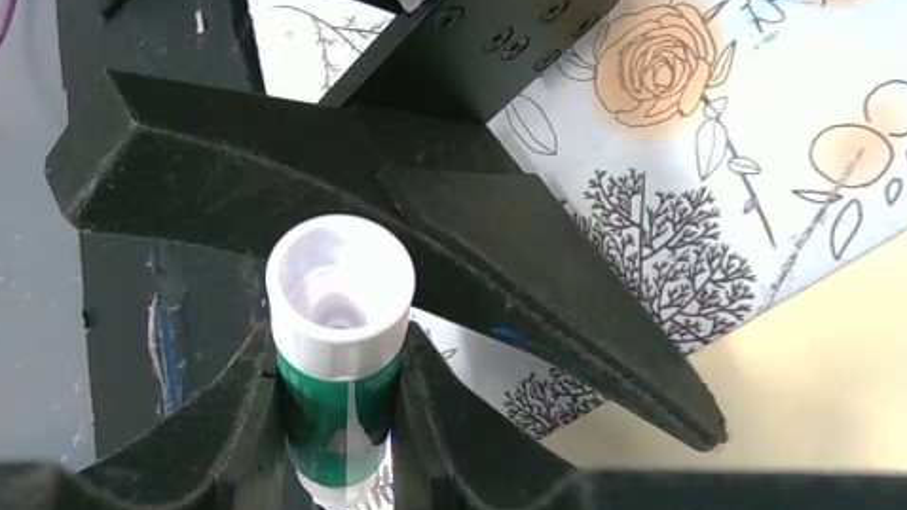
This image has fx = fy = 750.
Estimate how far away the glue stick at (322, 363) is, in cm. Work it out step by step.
True size ~ 1.8 cm
Edge pixels: (277, 363), (399, 363)
Size in the image = 399 - 277 = 122 px
Depth = focal length * true size / size in the image = 750 * 1.8 / 122 = 11.1 cm
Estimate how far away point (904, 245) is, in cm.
12.4
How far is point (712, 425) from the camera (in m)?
0.133
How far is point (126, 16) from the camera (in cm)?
33.0
